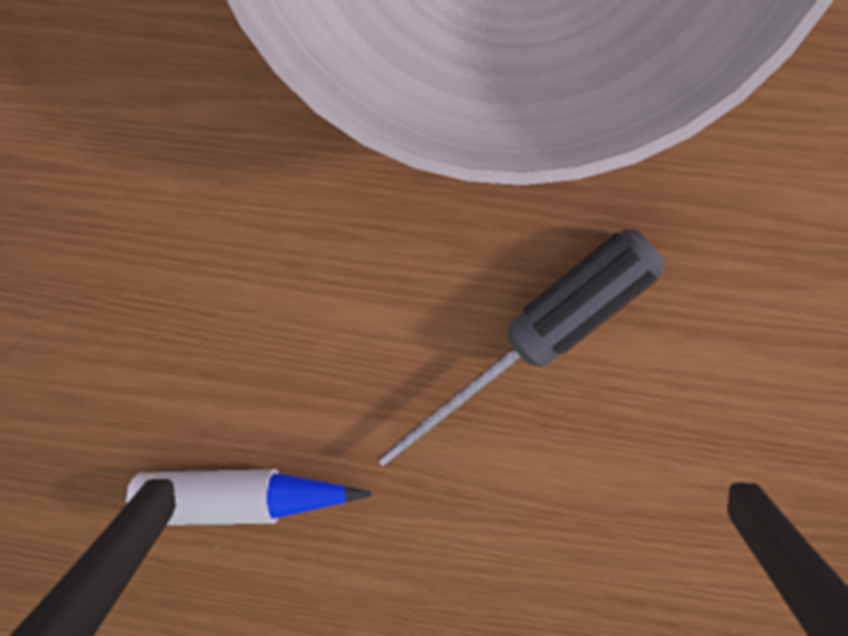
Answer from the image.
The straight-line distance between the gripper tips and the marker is 6.1 inches.
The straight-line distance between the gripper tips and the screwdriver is 4.5 inches.
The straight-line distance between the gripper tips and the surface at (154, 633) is 9.2 inches.
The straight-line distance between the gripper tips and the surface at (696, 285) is 5.9 inches.
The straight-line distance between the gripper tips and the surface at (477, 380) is 4.8 inches.
